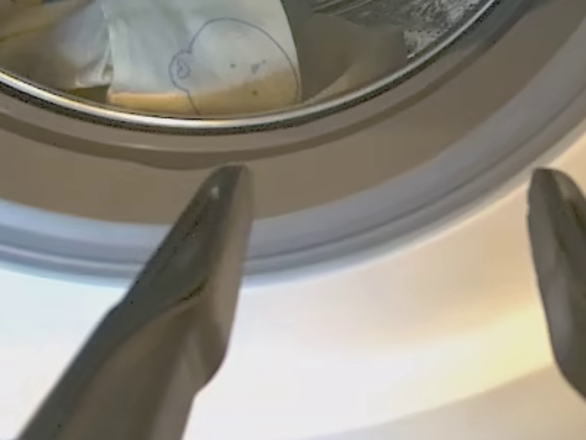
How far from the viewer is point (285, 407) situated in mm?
326

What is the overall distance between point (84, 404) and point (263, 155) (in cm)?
21.7

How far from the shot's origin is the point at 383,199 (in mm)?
255

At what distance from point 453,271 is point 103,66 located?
0.19 metres

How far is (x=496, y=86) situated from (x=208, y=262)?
168 mm

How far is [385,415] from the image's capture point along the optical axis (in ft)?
1.04

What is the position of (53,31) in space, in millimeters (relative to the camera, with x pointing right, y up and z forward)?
(-122, 95, 369)

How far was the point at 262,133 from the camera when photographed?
0.31 metres

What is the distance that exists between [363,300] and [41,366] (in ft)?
0.43

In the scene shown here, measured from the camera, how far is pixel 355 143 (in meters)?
0.27

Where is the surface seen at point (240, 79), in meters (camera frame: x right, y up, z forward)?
(-0.028, 0.072, 0.374)

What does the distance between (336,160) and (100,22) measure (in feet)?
0.52

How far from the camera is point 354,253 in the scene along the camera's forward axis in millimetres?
277

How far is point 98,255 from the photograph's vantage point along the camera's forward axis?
277 millimetres

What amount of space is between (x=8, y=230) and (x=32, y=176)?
0.071ft

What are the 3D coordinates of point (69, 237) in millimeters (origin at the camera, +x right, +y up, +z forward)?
(-78, -5, 271)

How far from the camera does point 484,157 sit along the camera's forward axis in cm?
23.8

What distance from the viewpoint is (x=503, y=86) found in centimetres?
22.9
